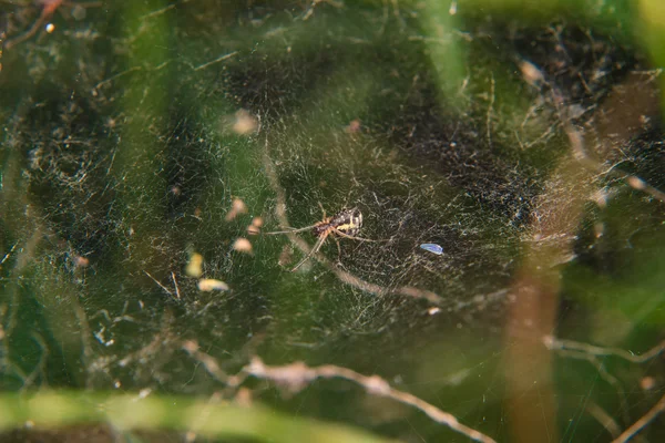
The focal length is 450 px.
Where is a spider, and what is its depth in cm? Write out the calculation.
Position in the image: (328, 227)
Edge pixels: (267, 234), (361, 217)
Size in the image = √((361 − 267)² + (234 − 217)²) = 96 px
Real size ≈ 1.0 cm
Distance = focal length × real size / size in the image = 450 × 1.0 / 96 = 4.7 cm
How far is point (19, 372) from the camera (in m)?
0.051
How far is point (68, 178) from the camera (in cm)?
4.4
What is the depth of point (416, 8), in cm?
4.1
